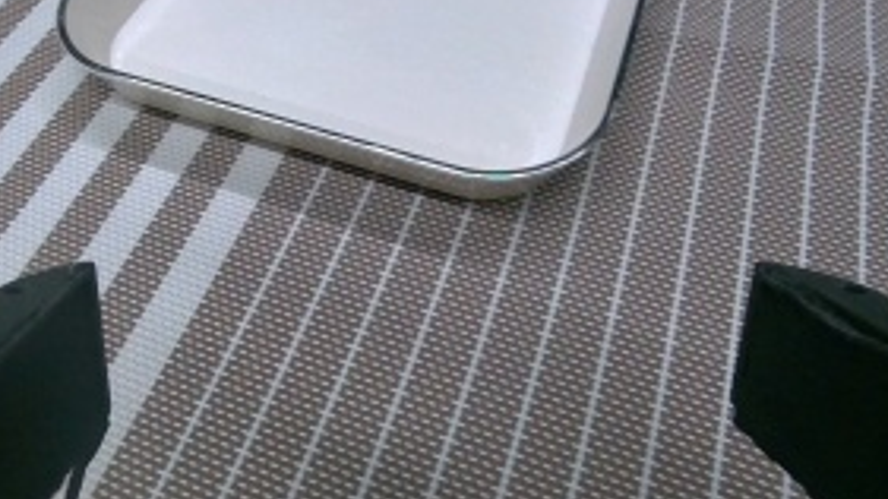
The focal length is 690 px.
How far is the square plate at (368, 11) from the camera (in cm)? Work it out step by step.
Actual size ≈ 15.7 cm
Opposite edges: (61, 30), (630, 30)
Size in pixels = 630 − 61 = 569 px
Distance = focal length × actual size ÷ size in pixels = 690 × 15.7 ÷ 569 = 19.0 cm
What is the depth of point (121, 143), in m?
0.186
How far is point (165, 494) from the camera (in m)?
0.137
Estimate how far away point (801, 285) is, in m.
0.078
